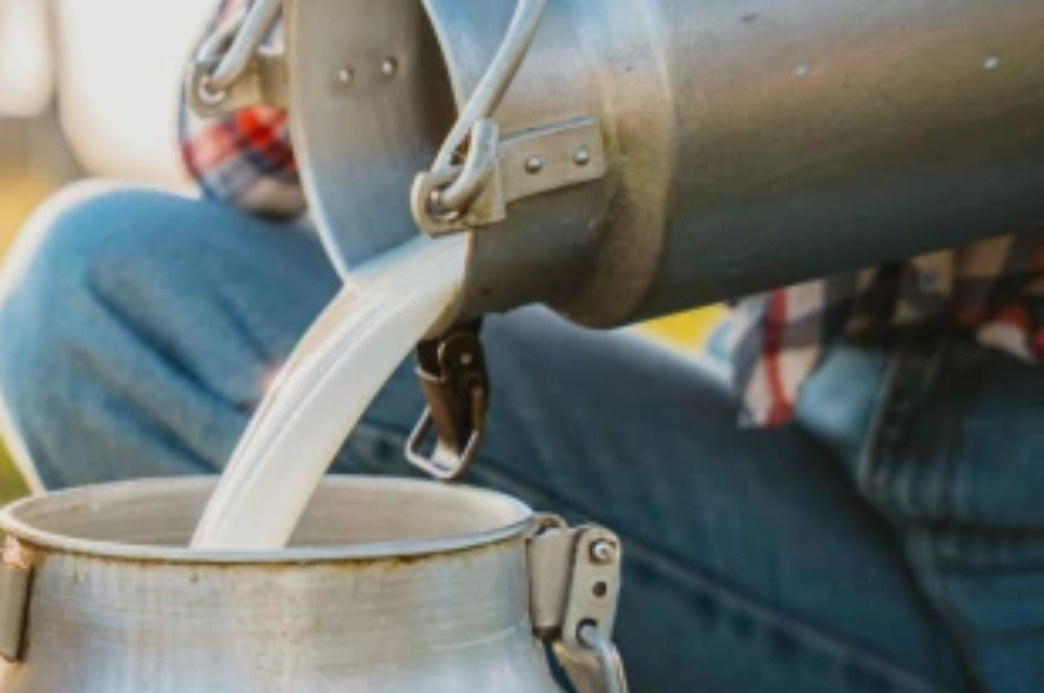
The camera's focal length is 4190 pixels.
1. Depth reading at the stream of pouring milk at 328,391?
4.8 ft
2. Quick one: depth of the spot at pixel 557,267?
4.9 ft
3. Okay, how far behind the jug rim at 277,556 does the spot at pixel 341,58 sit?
0.8 ft
